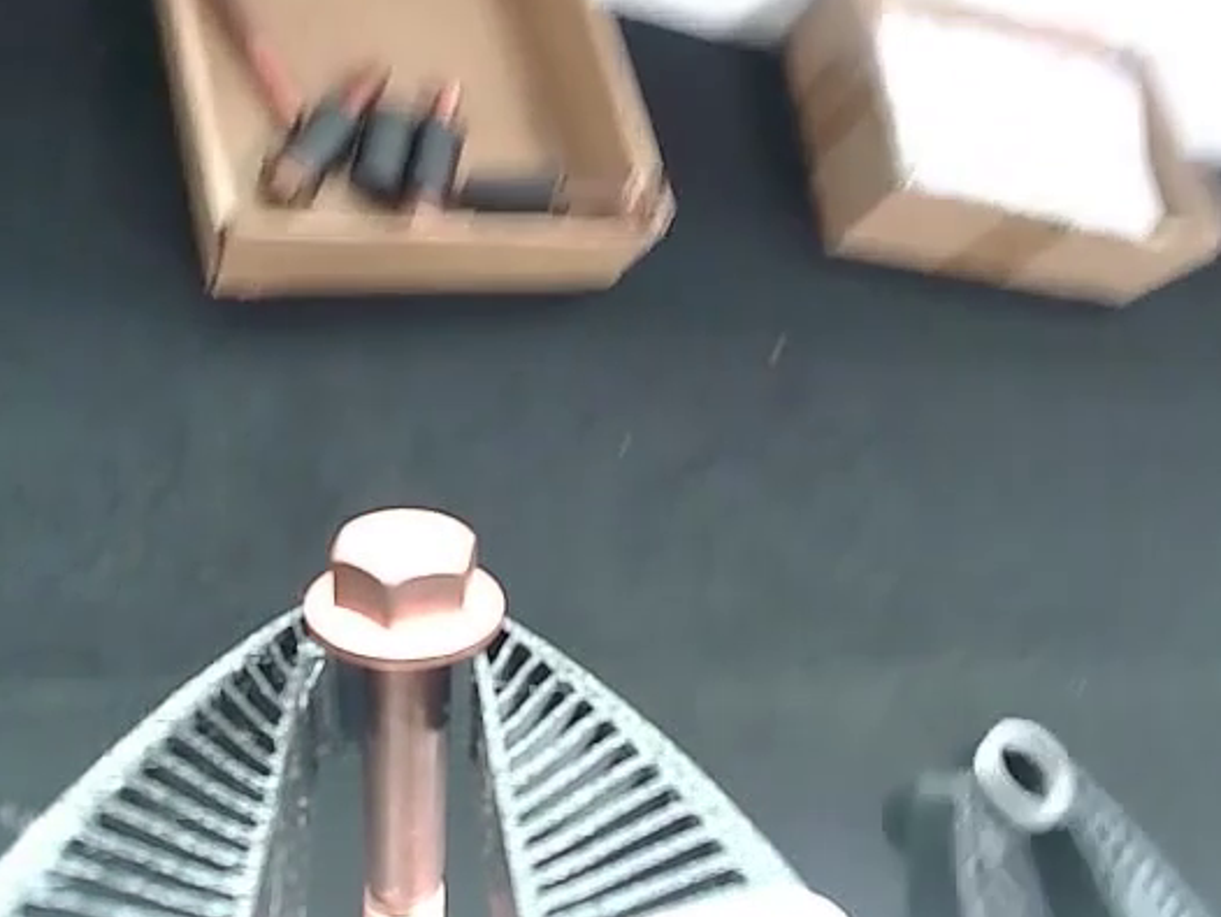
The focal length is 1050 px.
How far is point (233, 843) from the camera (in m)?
0.091
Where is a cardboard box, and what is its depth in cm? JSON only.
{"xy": [878, 219], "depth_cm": 43.0}
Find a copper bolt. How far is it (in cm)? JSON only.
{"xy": [405, 583], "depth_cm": 11.4}
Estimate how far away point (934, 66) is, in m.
0.450
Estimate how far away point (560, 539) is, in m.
0.349
